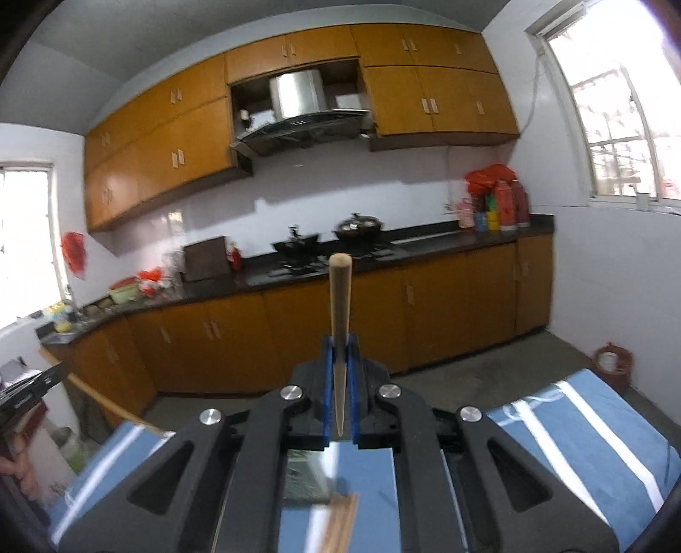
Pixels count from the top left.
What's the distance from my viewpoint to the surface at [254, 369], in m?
1.522 m
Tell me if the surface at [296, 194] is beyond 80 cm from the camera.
Yes
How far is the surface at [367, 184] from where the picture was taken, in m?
1.852 m
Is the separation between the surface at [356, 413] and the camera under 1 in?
No
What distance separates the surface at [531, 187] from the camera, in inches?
58.8 in
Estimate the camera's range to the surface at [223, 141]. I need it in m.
1.403 m
